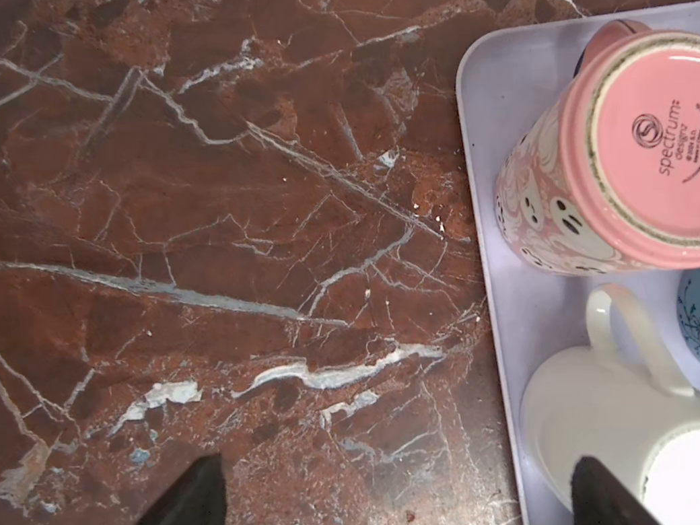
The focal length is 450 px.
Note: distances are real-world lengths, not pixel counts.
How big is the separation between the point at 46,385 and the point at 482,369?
10.21 inches

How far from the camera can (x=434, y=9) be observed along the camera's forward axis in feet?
0.925

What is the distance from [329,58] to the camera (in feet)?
0.945

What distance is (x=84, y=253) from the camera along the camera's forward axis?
299 mm

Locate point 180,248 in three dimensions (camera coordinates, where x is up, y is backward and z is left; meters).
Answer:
(0.009, -0.293, 0.102)

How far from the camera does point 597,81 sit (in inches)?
6.01

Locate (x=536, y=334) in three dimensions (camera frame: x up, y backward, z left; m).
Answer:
(-0.040, -0.263, -0.112)

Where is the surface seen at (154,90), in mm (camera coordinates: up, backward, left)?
(104, -299, 123)

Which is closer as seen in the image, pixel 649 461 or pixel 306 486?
pixel 649 461

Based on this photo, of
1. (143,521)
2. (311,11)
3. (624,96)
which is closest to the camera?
(143,521)

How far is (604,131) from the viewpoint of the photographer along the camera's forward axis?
0.154 m

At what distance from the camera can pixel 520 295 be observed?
0.868 ft

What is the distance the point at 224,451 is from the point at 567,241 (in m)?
0.222

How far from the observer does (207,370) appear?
28.7cm

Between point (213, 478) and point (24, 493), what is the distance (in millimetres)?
267

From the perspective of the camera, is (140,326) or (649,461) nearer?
(649,461)

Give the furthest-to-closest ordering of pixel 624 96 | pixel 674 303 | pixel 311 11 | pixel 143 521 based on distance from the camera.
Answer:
pixel 311 11 > pixel 674 303 > pixel 624 96 > pixel 143 521

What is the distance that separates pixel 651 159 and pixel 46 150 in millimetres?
337

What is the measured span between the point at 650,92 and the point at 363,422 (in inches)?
8.53

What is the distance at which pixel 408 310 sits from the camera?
0.275 meters

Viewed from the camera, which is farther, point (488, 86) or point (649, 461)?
point (488, 86)

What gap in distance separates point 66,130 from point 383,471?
0.911 ft

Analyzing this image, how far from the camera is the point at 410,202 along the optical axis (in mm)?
278
